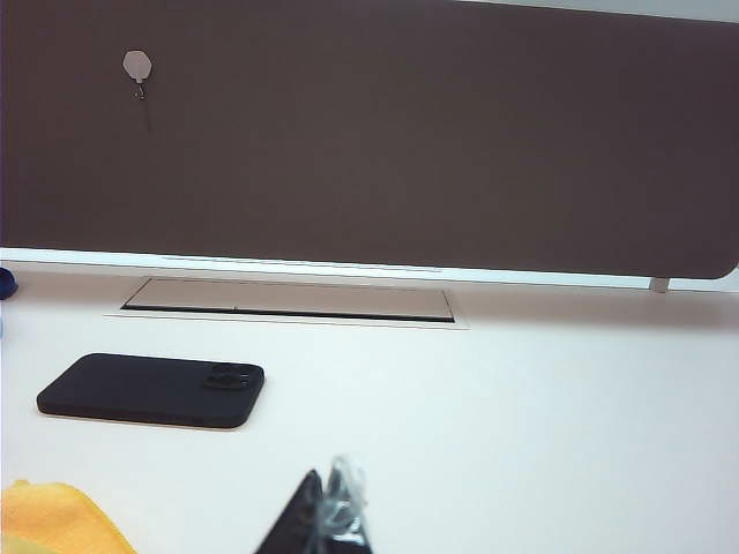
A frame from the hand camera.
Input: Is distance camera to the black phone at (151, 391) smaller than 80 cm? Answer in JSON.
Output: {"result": true}
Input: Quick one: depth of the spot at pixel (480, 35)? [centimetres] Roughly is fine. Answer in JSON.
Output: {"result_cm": 61}
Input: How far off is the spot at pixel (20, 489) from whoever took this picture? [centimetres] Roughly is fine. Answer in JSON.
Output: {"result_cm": 30}
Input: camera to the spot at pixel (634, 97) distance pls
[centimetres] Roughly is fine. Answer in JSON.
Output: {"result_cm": 64}
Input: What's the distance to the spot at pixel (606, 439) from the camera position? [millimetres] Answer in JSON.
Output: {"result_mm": 418}
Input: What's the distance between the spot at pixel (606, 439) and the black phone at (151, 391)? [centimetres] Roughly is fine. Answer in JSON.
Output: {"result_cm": 36}
